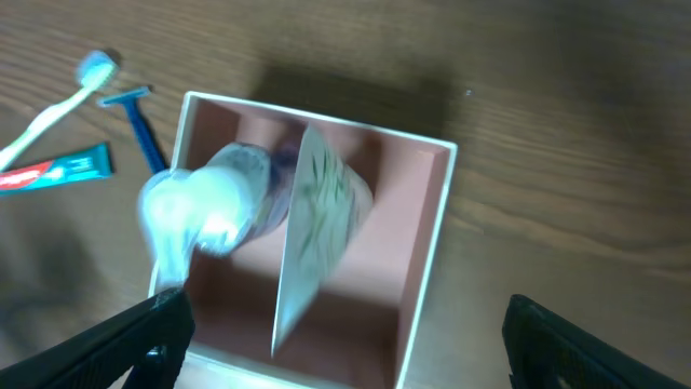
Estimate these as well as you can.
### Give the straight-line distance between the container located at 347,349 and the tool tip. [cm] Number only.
23.9

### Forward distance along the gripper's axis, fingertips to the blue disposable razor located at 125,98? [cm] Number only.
28.1

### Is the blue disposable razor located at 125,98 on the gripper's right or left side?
left

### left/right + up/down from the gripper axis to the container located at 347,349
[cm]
0.3 to the right and 18.4 down

